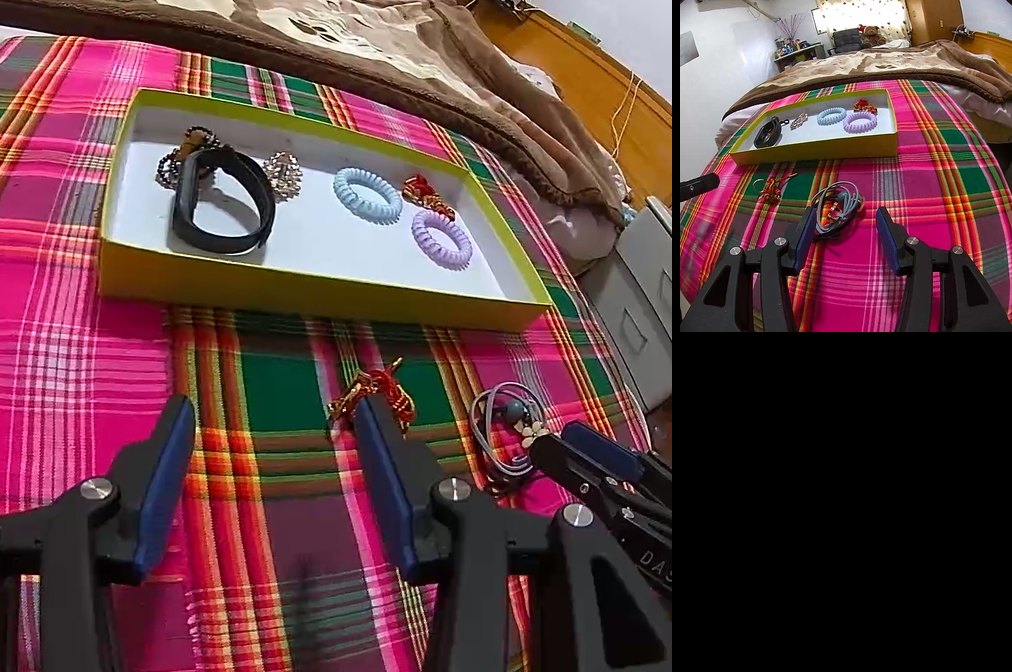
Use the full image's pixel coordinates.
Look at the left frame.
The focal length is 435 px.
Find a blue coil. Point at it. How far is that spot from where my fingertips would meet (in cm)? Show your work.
Where the fingertips would meet: pixel (271, 406), depth ≈ 13.1 cm
Blue coil: pixel (368, 194), depth ≈ 30.7 cm
Forward = object depth − fingertip depth = 30.7 − 13.1 = 17.6 cm
Right of the fingertips ≈ 7.1 cm
Down from the fingertips ≈ -10.7 cm
Total distance = √(forward² + right² + down²) = √(17.6² + 7.1² + (-10.7)²) = 21.8 cm
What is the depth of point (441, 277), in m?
0.276
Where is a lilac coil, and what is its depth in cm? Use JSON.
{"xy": [442, 239], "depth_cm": 30.7}
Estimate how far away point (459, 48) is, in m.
1.235
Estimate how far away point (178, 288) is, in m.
0.185
